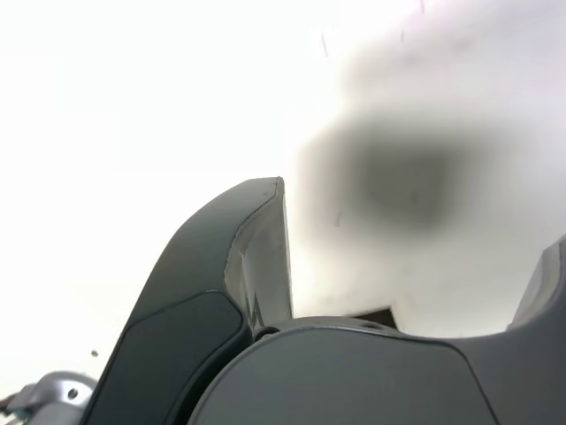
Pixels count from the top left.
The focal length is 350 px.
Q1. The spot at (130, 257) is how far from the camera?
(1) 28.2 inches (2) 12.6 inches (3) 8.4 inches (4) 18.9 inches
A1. 2

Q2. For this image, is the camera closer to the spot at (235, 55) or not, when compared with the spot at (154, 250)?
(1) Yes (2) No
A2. 1

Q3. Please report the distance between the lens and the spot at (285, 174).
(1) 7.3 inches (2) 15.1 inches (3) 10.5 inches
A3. 3

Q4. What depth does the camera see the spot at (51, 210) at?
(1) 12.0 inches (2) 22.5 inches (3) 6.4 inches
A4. 1

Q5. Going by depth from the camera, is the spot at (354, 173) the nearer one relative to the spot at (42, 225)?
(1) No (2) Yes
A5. 2

